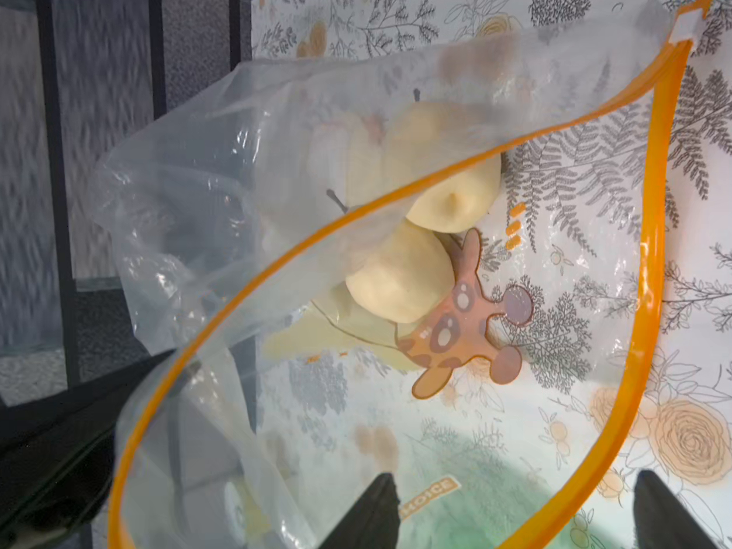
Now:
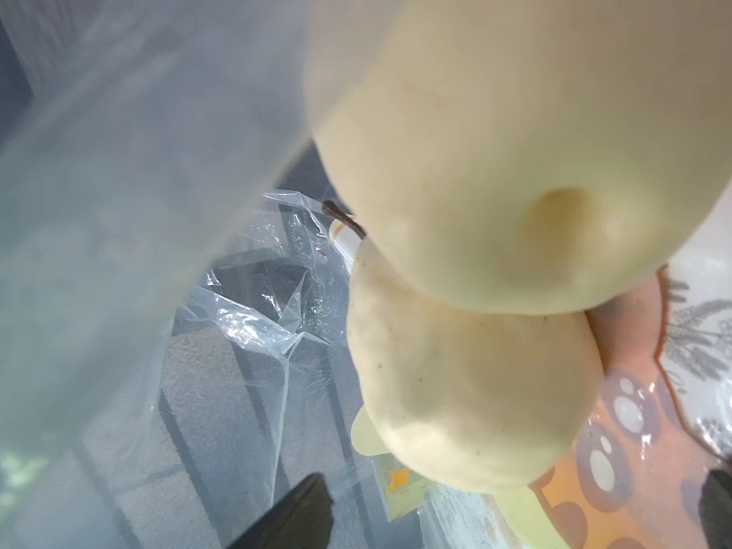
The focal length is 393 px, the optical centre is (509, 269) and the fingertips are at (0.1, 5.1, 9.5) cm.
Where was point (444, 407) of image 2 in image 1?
[398, 269]
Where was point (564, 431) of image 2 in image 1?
[440, 292]
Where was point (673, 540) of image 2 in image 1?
[473, 345]
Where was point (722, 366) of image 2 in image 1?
[499, 263]
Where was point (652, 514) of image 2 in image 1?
[466, 338]
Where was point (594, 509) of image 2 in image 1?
[435, 353]
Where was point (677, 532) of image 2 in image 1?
[476, 341]
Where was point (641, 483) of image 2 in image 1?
[463, 329]
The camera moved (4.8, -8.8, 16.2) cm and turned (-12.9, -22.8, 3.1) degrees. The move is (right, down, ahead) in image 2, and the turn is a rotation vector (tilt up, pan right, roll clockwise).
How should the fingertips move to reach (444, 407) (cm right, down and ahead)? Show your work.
Match in image 1: (398, 269)
Lens distortion: small
Corrected for the turn = (398, 269) rotated by (12.9, 22.8, -3.1) degrees = (555, 181)
Parallax in y = 181 − 407 = -226 px
Pixels from centre = 181 − 269 = -88 px
Depth = (focal length × move down − pixels from centre × move ahead) / parallax = (393 × (-8.8) − (-88) × 16.2) / (-226) = (-3458.4 − (-1425.6)) / (-226) = -2032.8 / (-226) = 9.0 cm
Right of the camera ≈ -1.5 cm
Down from the camera ≈ 2.9 cm
From the fingertips = (right, down, depth) − fingertips = (-1.5, 2.9, 9.0) − (0.1, 5.1, 9.5) = (-1.6, -2.2, -0.5) cm
Between the fingers? no
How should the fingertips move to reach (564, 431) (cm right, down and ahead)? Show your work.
Match in image 1: (440, 292)
Lens distortion: small
Corrected for the turn = (440, 292) rotated by (12.9, 22.8, -3.1) degrees = (598, 201)
Parallax in y = 201 − 431 = -230 px
Pixels from centre = 201 − 269 = -68 px
Depth = (focal length × move down − pixels from centre × move ahead) / parallax = (393 × (-8.8) − (-68) × 16.2) / (-230) = (-3458.4 − (-1101.6)) / (-230) = -2356.8 / (-230) = 10.2 cm
Right of the camera ≈ 1.4 cm
Down from the camera ≈ 4.0 cm
From the fingertips = (right, down, depth) − fingertips = (1.4, 4.0, 10.2) − (0.1, 5.1, 9.5) = (1.3, -1.1, 0.7) cm
Between the fingers? maybe
